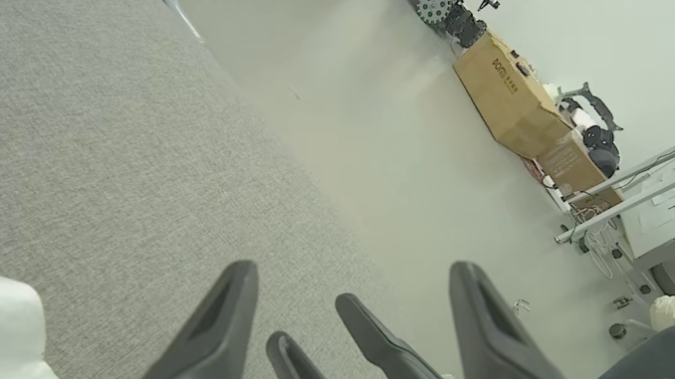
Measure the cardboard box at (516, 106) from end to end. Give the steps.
True size ≈ 109.0 cm
Endpoints: (476, 44), (572, 192)
Apparent size = √((572 - 476)² + (192 - 44)²) = 176 px
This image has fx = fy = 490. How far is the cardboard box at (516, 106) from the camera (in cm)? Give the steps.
Depth = focal length · true size / apparent size = 490 · 109.0 / 176 = 303.5 cm
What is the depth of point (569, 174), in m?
3.020
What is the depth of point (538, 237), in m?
2.387
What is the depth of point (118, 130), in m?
0.297
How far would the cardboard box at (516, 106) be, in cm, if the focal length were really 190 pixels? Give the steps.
Depth = focal length · true size / apparent size = 190 · 109.0 / 176 = 117.7 cm
